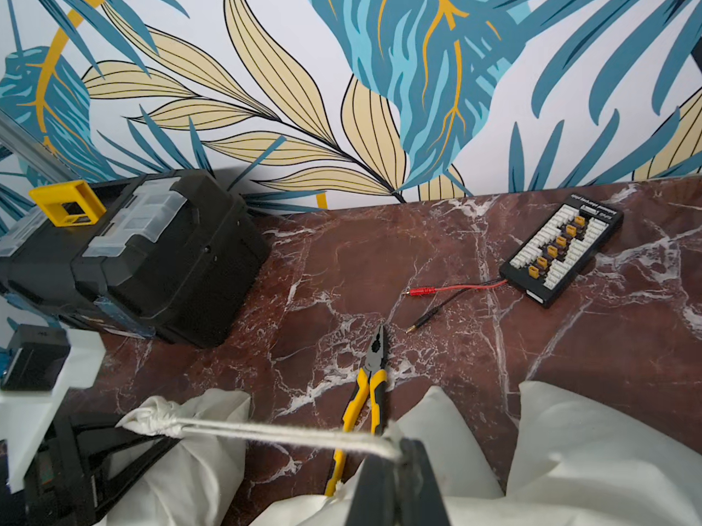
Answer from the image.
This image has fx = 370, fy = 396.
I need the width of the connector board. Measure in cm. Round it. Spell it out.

Seven centimetres

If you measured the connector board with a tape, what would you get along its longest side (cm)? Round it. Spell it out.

Fourteen centimetres

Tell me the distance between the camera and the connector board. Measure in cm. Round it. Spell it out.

Forty-three centimetres

